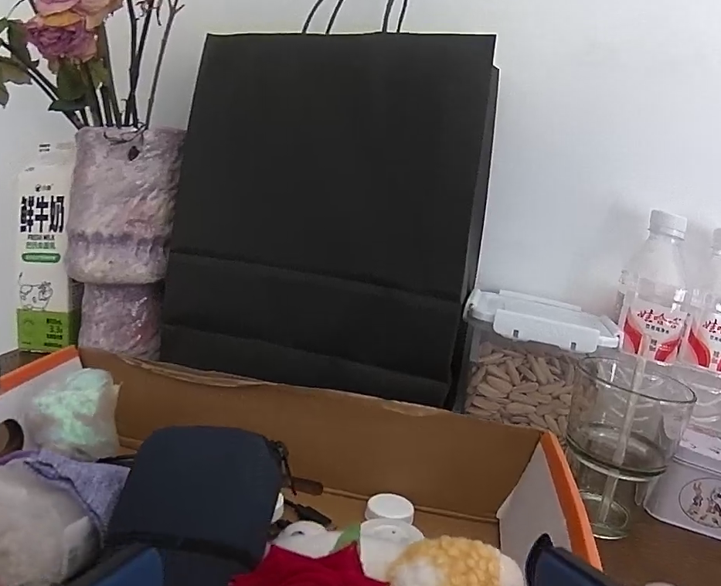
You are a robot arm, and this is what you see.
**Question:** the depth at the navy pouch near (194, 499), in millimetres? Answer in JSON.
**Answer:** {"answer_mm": 222}

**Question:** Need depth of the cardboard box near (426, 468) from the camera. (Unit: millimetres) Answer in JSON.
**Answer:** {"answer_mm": 350}

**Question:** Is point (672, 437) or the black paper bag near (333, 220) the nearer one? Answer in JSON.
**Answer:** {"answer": "point (672, 437)"}

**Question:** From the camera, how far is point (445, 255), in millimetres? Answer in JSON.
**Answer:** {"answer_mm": 417}

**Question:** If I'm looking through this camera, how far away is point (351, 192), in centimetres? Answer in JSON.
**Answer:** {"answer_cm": 44.1}

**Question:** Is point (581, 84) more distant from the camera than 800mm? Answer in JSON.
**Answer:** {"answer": false}

